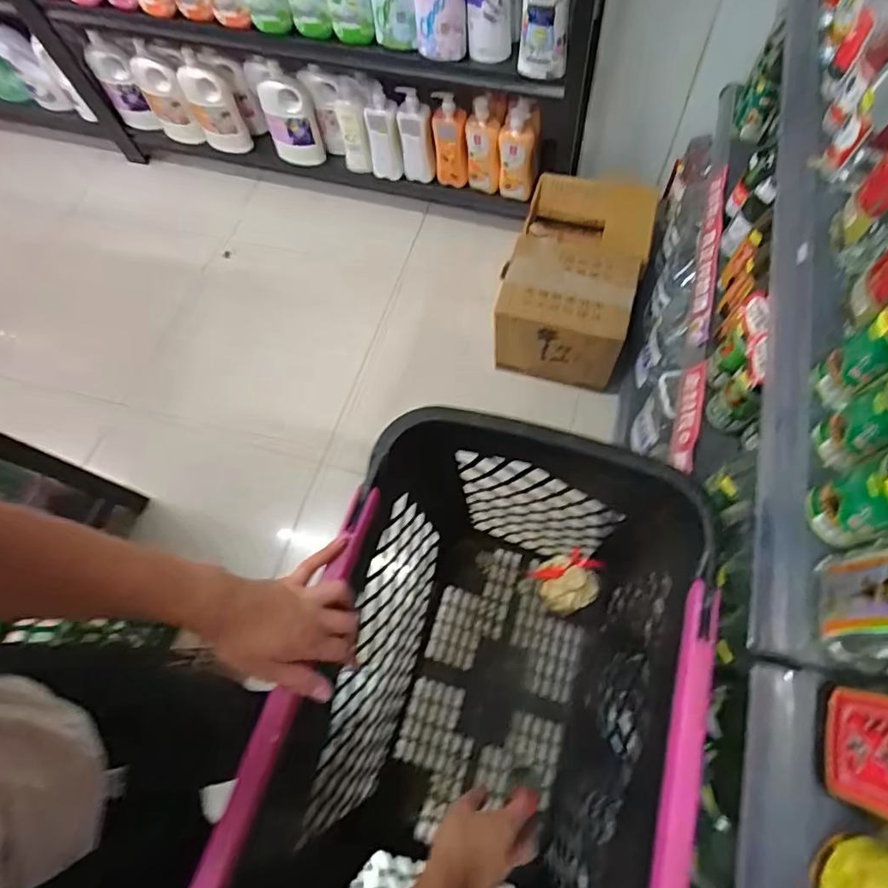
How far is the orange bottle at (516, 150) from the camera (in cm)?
134.4
